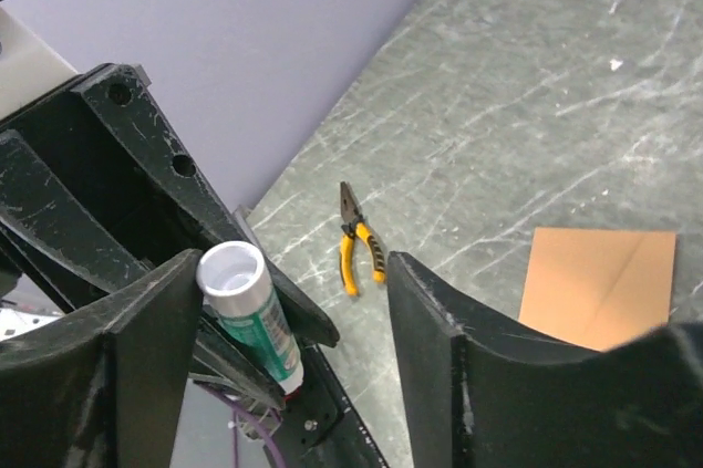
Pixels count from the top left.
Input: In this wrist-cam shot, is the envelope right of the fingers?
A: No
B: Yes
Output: B: Yes
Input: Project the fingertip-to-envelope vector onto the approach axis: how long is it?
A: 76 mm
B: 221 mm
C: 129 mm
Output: C: 129 mm
